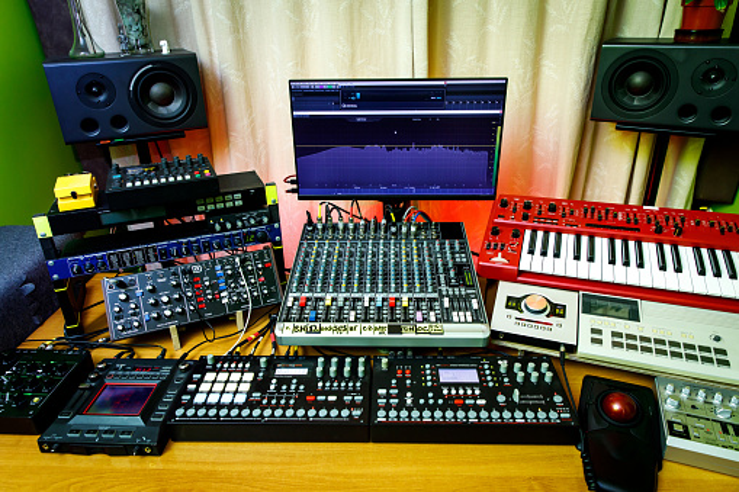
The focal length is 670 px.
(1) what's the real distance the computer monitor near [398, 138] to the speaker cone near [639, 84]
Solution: I get 58.4cm.
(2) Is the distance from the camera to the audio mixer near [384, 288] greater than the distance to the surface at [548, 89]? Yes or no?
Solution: no
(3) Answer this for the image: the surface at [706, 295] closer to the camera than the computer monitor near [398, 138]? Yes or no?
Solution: yes
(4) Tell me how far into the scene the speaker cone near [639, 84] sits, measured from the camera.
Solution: Roughly 159.3cm from the viewpoint.
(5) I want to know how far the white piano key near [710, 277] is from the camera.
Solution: Its depth is about 141.3cm.
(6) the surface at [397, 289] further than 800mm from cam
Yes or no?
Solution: yes
